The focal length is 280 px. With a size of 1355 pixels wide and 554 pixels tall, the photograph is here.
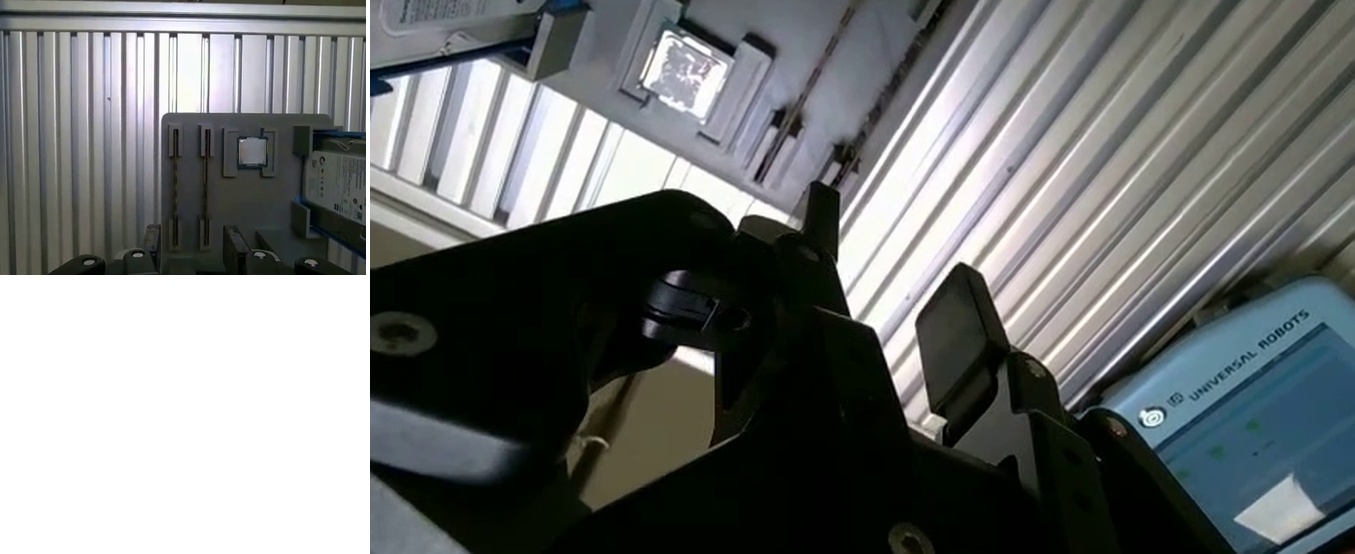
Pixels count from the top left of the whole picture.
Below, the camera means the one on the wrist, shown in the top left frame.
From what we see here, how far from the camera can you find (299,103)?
35.0 cm

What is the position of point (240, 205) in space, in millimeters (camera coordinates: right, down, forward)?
(70, 83, 343)

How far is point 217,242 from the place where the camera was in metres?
0.342

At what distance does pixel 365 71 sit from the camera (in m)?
0.358

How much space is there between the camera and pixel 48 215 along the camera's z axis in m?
0.338

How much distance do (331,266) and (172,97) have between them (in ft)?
0.871

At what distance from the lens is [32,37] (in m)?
0.331

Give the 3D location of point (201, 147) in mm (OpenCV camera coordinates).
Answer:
(21, 11, 325)

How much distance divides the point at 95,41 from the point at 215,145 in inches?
7.44

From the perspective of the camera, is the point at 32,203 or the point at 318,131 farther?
the point at 32,203

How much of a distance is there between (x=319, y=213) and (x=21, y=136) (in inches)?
13.93

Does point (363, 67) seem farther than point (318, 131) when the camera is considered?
Yes

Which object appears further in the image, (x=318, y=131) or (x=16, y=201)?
(x=16, y=201)

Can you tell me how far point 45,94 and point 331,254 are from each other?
41.0 cm

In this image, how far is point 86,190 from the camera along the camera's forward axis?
339 mm

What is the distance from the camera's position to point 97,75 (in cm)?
33.7

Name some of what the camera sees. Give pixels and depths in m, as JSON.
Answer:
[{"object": "processor chip", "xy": [252, 151], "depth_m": 0.331}, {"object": "grey holder", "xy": [230, 207], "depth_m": 0.343}]

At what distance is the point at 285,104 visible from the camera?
0.350 meters
